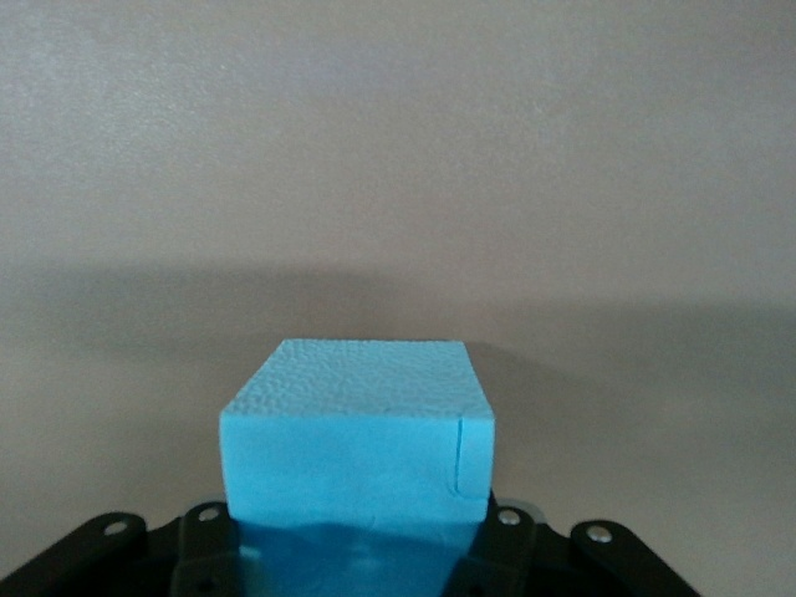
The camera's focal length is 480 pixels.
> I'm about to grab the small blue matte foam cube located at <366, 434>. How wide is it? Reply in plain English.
The breadth of the small blue matte foam cube located at <366, 434> is about 5.9cm.
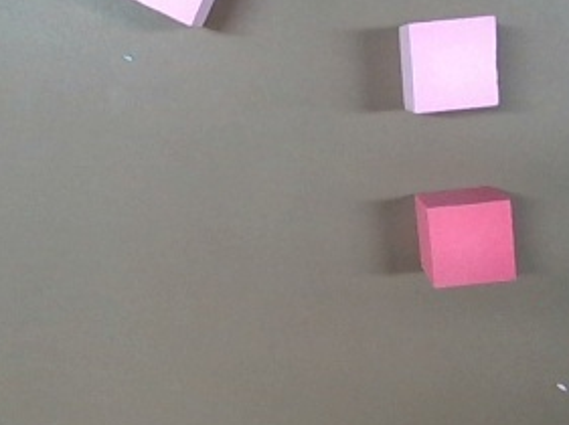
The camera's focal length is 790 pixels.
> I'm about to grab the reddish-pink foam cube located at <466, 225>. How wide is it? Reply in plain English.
The breadth of the reddish-pink foam cube located at <466, 225> is about 6.6cm.
